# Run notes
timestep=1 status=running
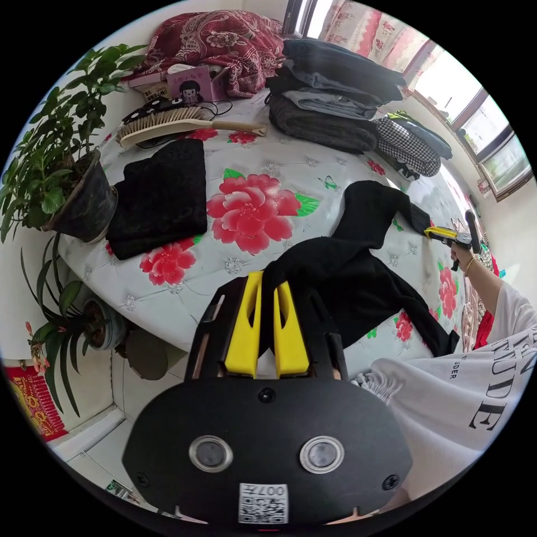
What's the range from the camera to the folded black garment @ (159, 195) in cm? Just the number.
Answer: 26.6
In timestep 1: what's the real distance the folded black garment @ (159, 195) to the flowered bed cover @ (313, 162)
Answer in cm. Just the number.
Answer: 41.0
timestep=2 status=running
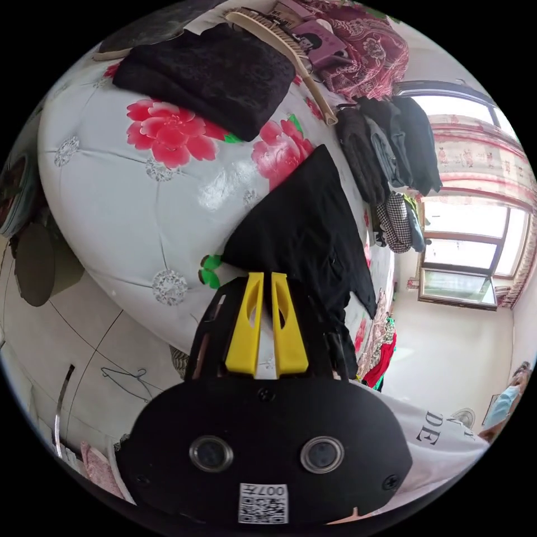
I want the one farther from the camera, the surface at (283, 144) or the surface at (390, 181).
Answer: surface at (390, 181)
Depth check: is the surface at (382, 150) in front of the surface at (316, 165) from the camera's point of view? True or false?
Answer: False.
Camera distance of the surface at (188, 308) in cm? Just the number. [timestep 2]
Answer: 14.3
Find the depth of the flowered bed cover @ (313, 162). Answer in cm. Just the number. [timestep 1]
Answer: 37.7
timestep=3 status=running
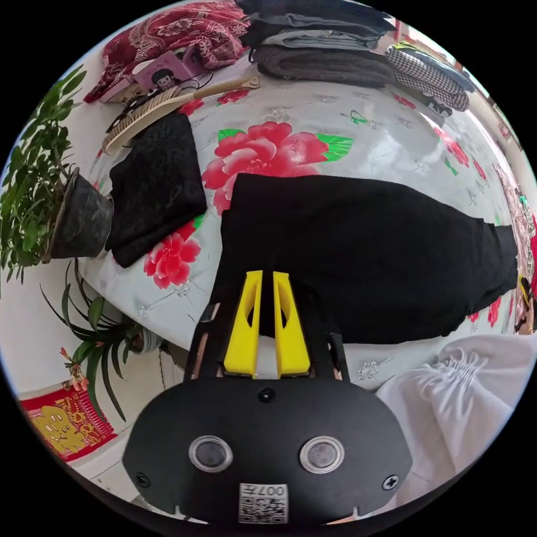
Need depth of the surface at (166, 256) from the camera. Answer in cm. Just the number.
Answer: 22.9
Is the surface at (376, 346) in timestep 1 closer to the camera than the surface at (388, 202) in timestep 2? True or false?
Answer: True.
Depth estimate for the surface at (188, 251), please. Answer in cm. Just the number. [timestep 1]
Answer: 28.7
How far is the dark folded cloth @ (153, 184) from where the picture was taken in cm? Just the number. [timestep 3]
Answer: 20.5
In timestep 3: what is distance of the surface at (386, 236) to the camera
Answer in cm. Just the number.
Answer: 16.1
